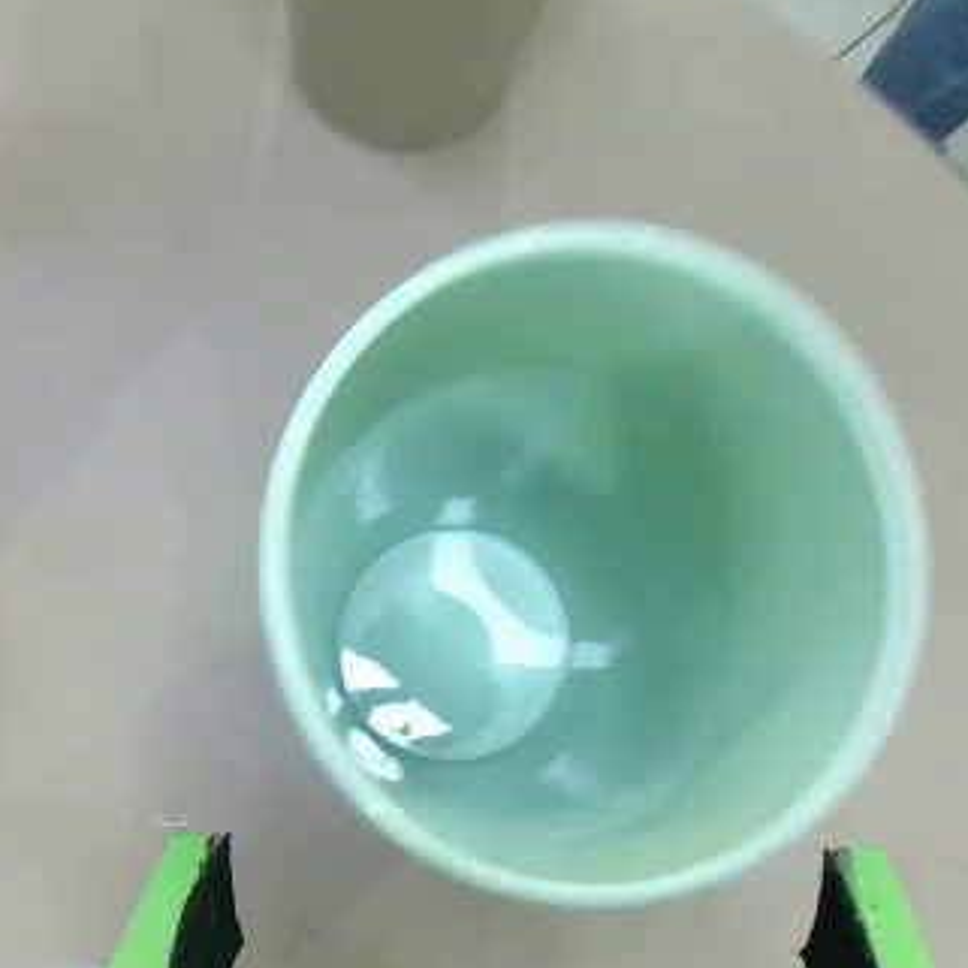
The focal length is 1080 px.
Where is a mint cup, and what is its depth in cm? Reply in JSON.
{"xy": [649, 441], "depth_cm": 19.3}
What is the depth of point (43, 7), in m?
0.303
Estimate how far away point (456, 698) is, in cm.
28.5
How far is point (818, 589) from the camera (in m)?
0.159
